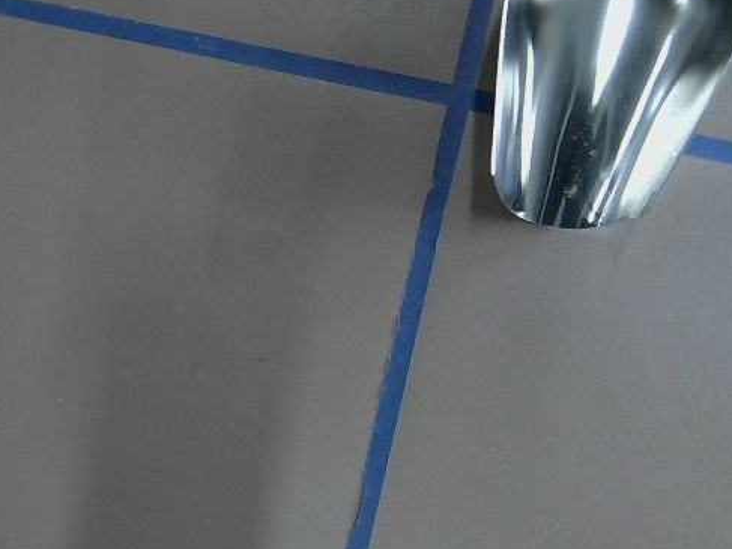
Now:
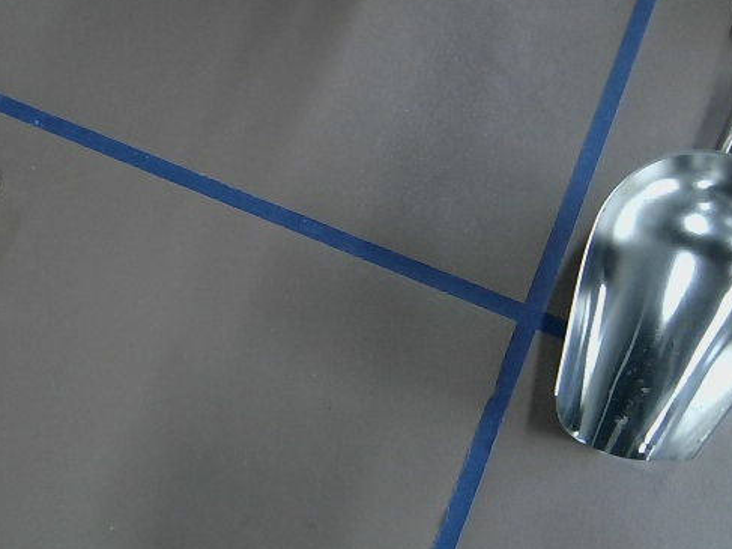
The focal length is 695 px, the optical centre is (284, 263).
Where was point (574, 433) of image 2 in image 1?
[520, 214]
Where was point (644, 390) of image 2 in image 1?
[591, 153]
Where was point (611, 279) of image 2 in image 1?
[537, 38]
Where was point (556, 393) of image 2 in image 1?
[494, 175]
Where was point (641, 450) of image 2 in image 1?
[590, 218]
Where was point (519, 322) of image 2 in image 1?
[449, 106]
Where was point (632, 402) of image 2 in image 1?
[579, 168]
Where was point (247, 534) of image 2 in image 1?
[198, 379]
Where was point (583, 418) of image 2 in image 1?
[527, 196]
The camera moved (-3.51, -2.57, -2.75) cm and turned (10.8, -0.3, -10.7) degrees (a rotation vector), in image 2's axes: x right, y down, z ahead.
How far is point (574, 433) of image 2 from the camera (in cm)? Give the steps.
Match in image 1: (520, 214)
Lens distortion: small
With the camera's turn undone = (520, 214) rotated by (-10.8, 0.3, 10.7) degrees = (519, 391)
Shift in x = 519 − 574 = -55 px
Pixels from centre = 519 − 284 = 235 px
Depth = (focal length × move right − pixels from centre × move ahead) / shift = (695 × (-3.51) − 235 × (-2.75)) / (-55) = (-2439.45 − (-646.25)) / (-55) = -1793.2 / (-55) = 32.6 cm
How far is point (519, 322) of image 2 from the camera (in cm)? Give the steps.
Match in image 1: (449, 106)
Lens distortion: small
With the camera's turn undone = (449, 106) rotated by (-10.8, 0.3, 10.7) degrees = (463, 272)
Shift in x = 463 − 519 = -56 px
Pixels from centre = 463 − 284 = 179 px
Depth = (focal length × move right − pixels from centre × move ahead) / shift = (695 × (-3.51) − 179 × (-2.75)) / (-56) = (-2439.45 − (-492.25)) / (-56) = -1947.2 / (-56) = 34.8 cm
